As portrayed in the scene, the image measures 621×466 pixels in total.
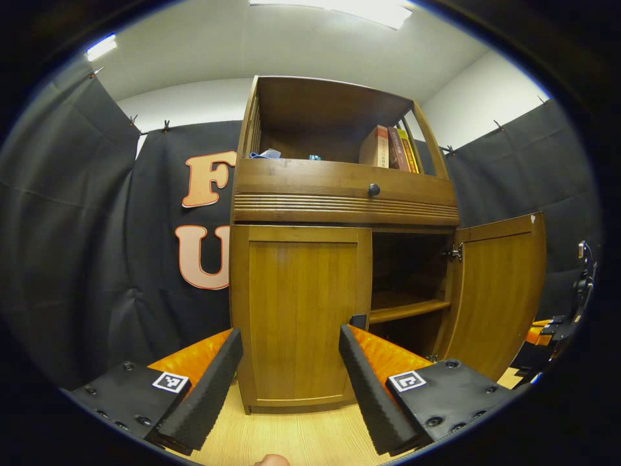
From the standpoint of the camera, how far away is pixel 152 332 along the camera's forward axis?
64.5 centimetres

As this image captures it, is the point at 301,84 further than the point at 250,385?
Yes

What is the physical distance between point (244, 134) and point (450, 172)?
3.574 ft

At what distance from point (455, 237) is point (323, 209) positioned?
37.6cm

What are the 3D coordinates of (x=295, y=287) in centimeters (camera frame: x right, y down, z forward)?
(-2.7, 11.4, 37.0)

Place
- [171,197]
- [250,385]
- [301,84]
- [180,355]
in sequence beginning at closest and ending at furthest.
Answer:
[180,355]
[250,385]
[301,84]
[171,197]

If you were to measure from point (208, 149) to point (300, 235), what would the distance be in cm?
85.9

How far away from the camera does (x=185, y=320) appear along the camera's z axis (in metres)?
0.76

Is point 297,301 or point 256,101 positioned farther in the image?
point 256,101

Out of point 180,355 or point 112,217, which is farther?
point 112,217

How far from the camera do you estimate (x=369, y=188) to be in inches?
16.28

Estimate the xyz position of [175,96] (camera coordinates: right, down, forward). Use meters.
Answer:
(-1.143, -1.402, 1.146)

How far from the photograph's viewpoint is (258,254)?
0.36 metres

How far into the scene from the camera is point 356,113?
2.256ft

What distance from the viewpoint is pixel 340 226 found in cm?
40.7

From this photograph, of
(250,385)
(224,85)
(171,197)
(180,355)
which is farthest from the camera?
(224,85)

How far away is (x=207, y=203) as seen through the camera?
81.4 cm

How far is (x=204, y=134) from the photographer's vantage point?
0.91 m

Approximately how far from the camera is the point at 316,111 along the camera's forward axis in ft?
2.26

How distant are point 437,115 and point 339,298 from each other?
2356 millimetres

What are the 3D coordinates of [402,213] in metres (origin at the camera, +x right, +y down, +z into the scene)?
(0.208, -0.049, 0.432)

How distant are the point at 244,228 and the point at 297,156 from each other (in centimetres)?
58.8

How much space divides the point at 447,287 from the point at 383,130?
0.63 meters
